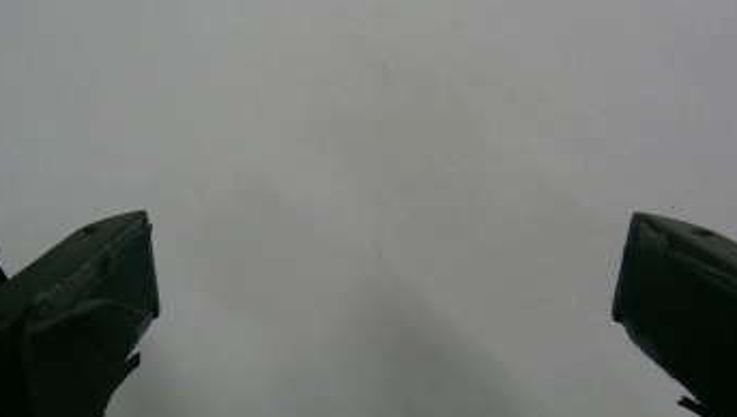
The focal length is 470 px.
Estimate the camera's range to the point at column 428, row 233. I need it in m. Round it.
0.16 meters

Tell me: the point at column 527, row 224 or the point at column 61, row 383, which is nearer the camera?
the point at column 61, row 383

What distance separates the point at column 531, row 196 from the camera, in m? Round it.
0.17 meters

Find out if the point at column 230, row 37 is farther than 0.09 meters from the camera
Yes or no?
yes

From the point at column 230, row 37, how far is the point at column 473, row 394, in m? Round it.
0.17 meters

How far is it from the point at column 428, row 233 over to the point at column 527, row 224, in m? Round it.
0.03 meters

